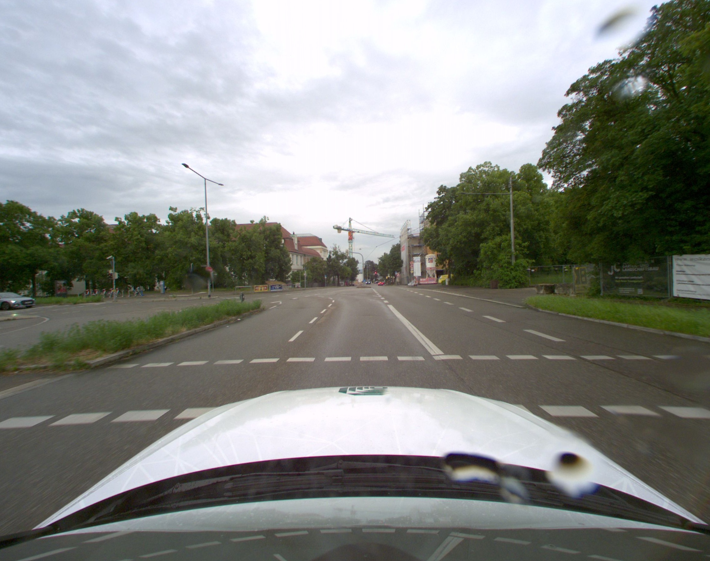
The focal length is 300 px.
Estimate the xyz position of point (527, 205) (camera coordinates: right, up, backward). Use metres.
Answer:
(19.05, 8.19, -32.34)

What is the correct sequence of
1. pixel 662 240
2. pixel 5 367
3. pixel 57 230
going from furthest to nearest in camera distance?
pixel 57 230 → pixel 662 240 → pixel 5 367

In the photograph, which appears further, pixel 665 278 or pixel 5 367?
pixel 665 278

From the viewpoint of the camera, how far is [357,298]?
21995 mm

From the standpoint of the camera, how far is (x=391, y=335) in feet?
25.7

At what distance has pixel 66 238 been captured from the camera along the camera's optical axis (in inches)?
2048

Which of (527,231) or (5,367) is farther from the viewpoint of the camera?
(527,231)

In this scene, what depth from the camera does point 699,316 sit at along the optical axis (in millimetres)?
7679

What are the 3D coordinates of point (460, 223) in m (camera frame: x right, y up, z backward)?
(11.74, 6.23, -32.72)

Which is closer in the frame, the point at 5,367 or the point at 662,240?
the point at 5,367

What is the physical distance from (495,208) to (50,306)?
43690mm

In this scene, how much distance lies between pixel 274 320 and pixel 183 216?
54.1m

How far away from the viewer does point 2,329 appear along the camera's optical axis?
1360cm

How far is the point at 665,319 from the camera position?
7708 mm

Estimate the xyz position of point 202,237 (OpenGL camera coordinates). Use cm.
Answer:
(-2390, 664, -4701)

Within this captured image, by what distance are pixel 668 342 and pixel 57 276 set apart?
6802 centimetres

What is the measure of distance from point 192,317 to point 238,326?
1.49 m

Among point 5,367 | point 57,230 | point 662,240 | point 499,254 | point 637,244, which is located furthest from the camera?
point 57,230

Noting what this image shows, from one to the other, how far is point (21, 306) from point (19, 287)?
39.9m

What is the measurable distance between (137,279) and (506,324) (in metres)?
51.4

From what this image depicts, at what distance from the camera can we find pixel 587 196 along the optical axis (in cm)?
1506

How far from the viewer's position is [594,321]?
9.72m

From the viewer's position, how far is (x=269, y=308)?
54.7ft
